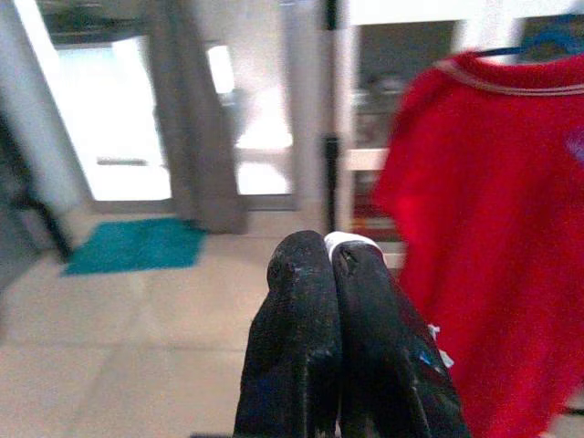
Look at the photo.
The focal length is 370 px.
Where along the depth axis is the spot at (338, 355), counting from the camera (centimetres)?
6.1 cm
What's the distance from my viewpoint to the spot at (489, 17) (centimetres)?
84.7 cm
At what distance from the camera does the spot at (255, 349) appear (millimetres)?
56 mm
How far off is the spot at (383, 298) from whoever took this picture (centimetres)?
6.7 cm
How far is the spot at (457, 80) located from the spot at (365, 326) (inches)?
19.3 in
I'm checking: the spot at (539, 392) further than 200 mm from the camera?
Yes
